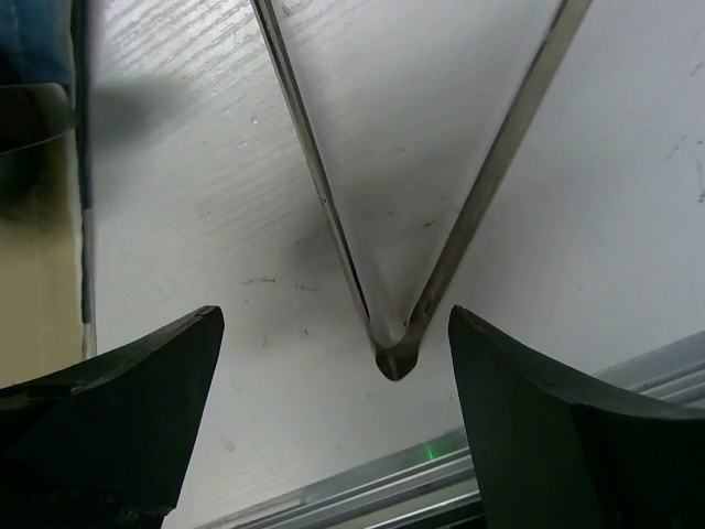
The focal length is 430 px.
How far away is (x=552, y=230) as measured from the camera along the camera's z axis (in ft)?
0.655

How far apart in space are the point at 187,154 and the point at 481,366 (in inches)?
5.52

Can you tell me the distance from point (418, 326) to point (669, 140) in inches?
5.43

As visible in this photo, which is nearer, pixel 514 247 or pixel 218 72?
pixel 218 72

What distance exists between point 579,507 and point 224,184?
16.4 cm

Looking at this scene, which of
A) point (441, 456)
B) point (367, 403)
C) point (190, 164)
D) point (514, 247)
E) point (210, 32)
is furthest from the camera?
point (441, 456)

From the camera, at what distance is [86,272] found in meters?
0.199

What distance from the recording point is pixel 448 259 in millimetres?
204

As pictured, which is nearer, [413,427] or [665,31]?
[665,31]

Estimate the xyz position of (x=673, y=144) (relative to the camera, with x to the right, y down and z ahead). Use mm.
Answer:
(138, -54, 183)

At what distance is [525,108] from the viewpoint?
17.4 cm

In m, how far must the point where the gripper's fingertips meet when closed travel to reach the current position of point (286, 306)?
0.069

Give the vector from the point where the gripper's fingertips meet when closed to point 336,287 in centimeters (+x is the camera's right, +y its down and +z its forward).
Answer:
(-0.2, -0.9, 6.0)

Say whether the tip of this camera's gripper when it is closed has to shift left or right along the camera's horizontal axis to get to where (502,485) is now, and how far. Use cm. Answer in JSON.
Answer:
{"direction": "right", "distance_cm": 4.1}

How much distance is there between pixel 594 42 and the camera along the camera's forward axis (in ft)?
0.536

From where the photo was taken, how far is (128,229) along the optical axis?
0.626 ft

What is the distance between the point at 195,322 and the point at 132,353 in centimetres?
2.8

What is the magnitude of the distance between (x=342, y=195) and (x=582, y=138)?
0.342ft

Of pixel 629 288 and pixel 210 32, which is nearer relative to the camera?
pixel 210 32

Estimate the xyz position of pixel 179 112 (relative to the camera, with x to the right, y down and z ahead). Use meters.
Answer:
(-0.069, -0.062, 0.169)

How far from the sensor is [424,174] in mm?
185

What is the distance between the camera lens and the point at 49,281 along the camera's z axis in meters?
0.198

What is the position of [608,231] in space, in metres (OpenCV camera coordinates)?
(0.120, -0.018, 0.201)

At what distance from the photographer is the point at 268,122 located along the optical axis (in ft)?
0.565

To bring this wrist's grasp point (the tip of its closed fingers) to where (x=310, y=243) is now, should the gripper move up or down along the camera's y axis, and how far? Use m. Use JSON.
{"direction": "up", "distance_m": 0.029}

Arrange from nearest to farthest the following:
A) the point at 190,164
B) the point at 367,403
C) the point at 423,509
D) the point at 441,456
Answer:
the point at 190,164, the point at 367,403, the point at 441,456, the point at 423,509

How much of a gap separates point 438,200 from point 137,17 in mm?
135
